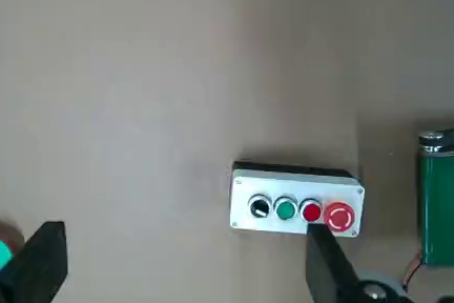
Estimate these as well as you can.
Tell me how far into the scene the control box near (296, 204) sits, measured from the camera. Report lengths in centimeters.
Maybe 52.1 cm.
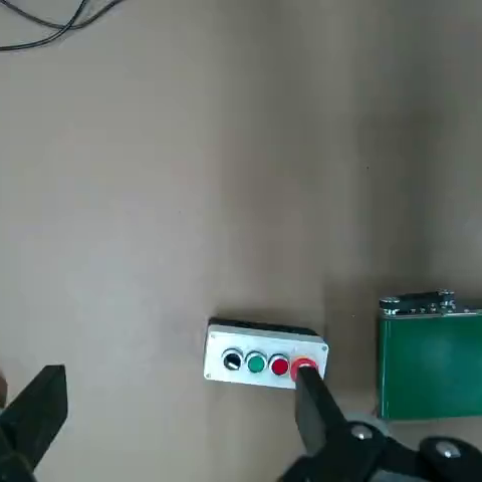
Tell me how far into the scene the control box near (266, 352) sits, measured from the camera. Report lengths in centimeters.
Maybe 54.5 cm.
